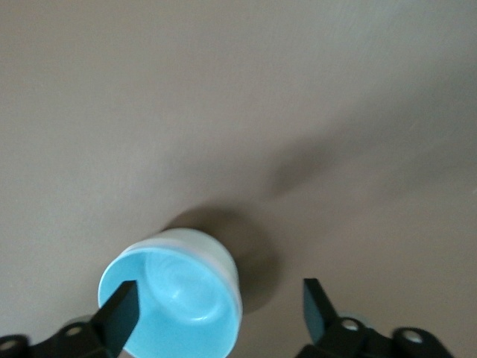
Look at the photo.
Determine the axial distance between the fingertips and the light blue bowl @ <184, 272>. A rough figure will do.
Answer: For the fingertips to be even with the light blue bowl @ <184, 272>, the arm must advance 97 mm.
left or right of the gripper, the light blue bowl @ <184, 272>?
Answer: Aligning the TCP with the light blue bowl @ <184, 272> requires a shift to the left.
